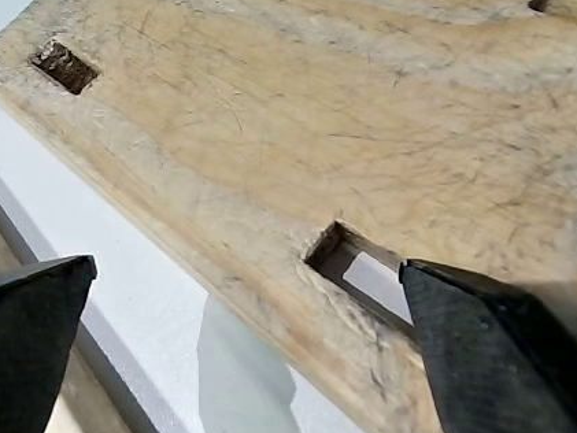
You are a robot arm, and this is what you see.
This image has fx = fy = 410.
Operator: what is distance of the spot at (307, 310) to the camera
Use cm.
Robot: ~9.8cm
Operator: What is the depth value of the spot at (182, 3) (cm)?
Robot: ~15.7cm
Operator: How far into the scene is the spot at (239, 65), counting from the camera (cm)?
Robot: ~13.8cm
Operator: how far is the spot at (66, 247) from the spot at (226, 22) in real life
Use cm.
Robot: ~10.1cm
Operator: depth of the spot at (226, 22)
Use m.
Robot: ~0.149m
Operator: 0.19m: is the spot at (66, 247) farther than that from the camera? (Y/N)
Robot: N
